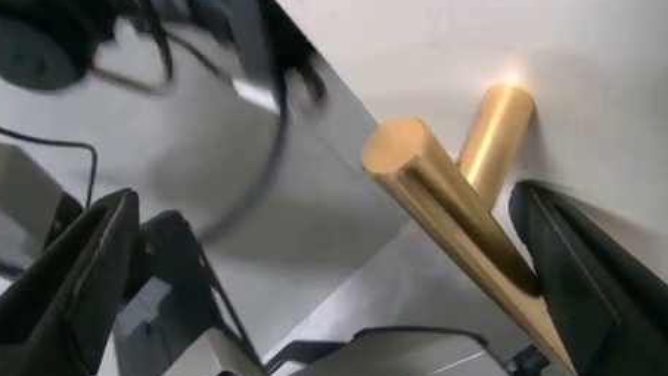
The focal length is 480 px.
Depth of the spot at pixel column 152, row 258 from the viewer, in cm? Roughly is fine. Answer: around 72 cm
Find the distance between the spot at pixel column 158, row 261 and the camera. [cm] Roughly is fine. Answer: around 72 cm
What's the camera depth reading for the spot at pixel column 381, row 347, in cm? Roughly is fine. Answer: around 82 cm
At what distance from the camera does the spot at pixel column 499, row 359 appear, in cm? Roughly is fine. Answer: around 76 cm
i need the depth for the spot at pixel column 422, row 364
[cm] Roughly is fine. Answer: around 78 cm
